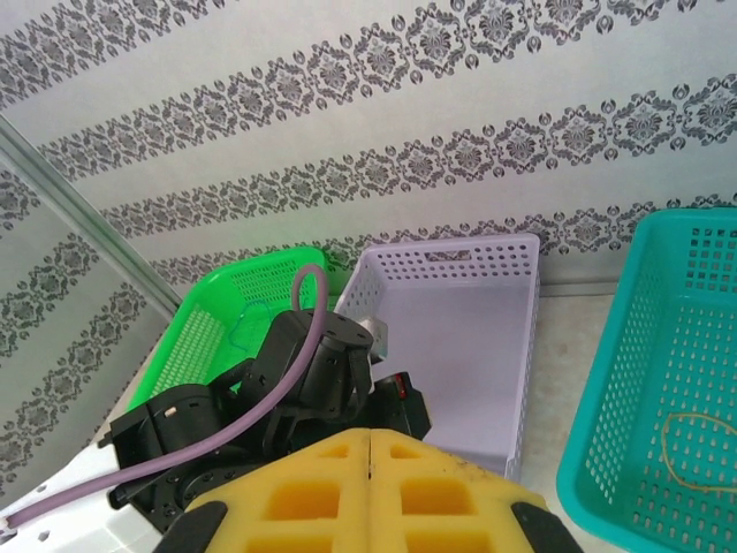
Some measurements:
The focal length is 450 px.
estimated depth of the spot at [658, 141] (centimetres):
45.4
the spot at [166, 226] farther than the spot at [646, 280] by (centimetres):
32.9
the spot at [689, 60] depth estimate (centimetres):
39.6
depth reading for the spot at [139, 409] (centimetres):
28.7
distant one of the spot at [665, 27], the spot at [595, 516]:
spot at [665, 27]
